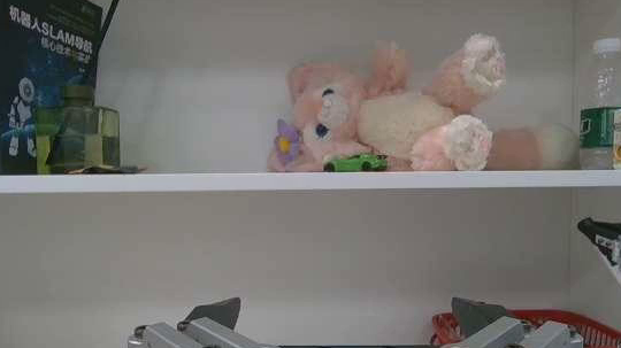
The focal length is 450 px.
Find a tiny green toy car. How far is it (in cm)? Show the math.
Position in the image: (361, 162)
Edge pixels: (324, 164), (386, 161)
Size in pixels = sqrt((386 - 324)^2 + (164 - 161)^2) = 62 px
Physical size ≈ 7.9 cm
Distance = focal length * physical size / size in pixels = 450 * 7.9 / 62 = 57.3 cm
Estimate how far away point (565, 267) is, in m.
0.762
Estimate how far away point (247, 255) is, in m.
0.724
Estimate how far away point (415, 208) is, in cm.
73.7
